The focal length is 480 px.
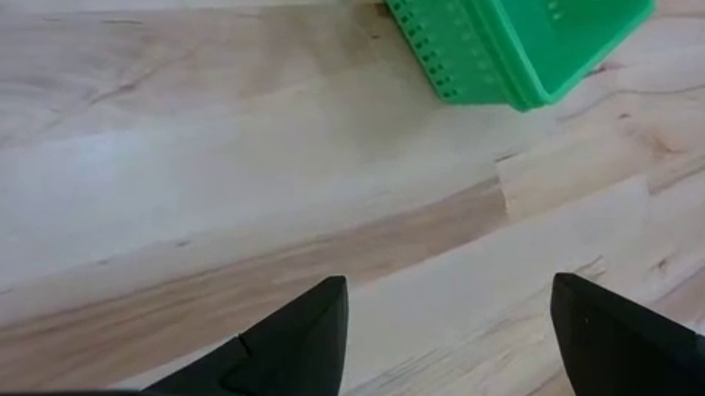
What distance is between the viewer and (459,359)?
0.251m

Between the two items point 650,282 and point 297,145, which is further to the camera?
point 650,282

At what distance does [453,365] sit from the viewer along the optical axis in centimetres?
24.9

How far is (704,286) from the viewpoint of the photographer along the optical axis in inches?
14.80

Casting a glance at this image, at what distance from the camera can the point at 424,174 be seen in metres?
0.250

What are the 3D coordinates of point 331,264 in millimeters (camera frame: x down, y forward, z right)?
(30, 222, -9)

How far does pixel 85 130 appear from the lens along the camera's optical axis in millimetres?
184

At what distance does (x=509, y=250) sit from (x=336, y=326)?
0.204 m

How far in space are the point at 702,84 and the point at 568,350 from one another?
1.411 ft

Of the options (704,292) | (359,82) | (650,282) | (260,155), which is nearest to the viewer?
(260,155)

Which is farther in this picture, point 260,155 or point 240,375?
point 260,155

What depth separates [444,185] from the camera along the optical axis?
25.6cm

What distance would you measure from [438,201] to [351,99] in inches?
2.76

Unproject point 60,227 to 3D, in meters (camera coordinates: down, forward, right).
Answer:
(0.010, 0.178, -0.100)

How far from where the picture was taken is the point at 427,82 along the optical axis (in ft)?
0.839

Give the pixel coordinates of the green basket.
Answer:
(513, 8)

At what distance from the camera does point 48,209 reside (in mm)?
177

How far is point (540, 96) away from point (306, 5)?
0.114 metres
